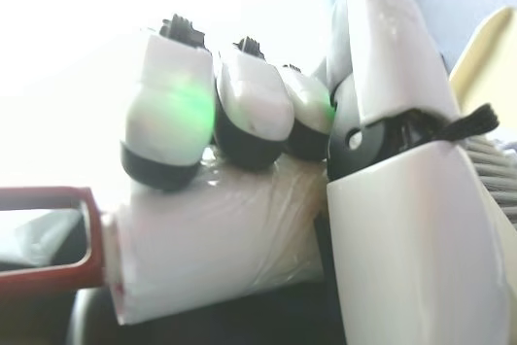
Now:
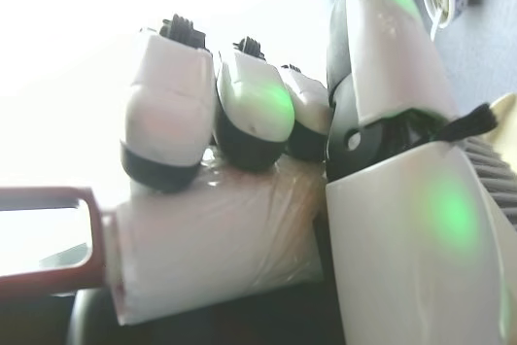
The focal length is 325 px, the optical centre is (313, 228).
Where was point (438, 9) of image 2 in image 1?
out of view
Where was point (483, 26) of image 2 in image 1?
out of view
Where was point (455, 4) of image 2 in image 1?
out of view
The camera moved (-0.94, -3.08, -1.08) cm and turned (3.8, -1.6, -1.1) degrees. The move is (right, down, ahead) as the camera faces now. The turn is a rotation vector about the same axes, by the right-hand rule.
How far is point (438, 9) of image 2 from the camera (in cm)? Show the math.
Match in image 1: out of view, so can't triangulate
Depth ≈ 23.0 cm
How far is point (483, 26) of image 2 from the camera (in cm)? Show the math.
Match in image 1: out of view, so can't triangulate
Depth ≈ 21.9 cm
